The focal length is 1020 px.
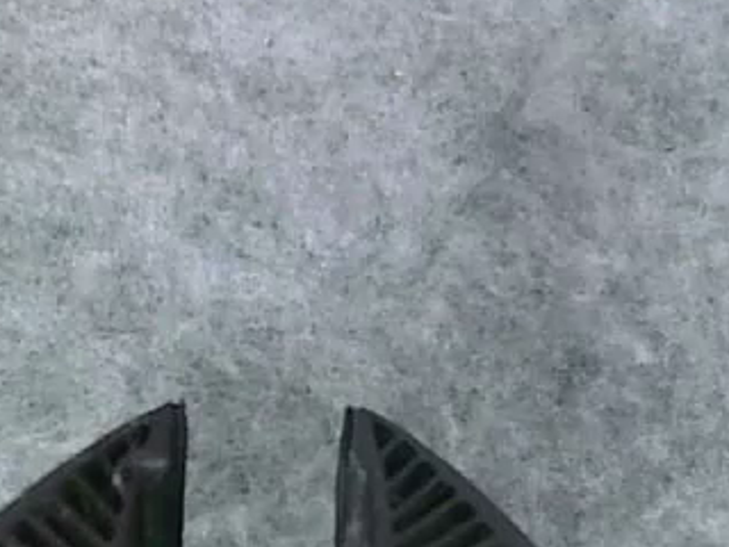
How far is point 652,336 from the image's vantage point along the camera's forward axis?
16.7 cm

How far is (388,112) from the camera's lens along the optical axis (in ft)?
0.542

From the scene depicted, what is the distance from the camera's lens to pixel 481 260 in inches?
6.42

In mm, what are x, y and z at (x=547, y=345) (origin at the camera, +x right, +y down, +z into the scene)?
(28, 11, 162)

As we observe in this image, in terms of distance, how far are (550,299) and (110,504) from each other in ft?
0.262

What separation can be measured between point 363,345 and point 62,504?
0.059 metres

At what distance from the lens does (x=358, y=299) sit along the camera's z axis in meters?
0.157

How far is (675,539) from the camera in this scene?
16.1 centimetres

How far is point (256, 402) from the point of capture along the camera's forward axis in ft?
0.493

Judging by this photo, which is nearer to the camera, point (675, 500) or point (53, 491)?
point (53, 491)

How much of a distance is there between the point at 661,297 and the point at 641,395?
0.016m

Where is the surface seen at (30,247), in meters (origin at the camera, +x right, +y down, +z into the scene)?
(-0.049, -0.004, 0.149)

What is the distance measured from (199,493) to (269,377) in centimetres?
2.0

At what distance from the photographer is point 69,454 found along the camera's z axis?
0.144 m

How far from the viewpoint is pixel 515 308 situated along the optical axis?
162 millimetres

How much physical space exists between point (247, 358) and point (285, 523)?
2.4 centimetres

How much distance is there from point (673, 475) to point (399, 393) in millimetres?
45

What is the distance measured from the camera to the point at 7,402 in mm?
143

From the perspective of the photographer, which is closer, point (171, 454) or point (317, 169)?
point (171, 454)

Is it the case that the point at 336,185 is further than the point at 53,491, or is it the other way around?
the point at 336,185

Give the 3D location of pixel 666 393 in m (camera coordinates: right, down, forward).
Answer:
(0.047, 0.019, 0.166)
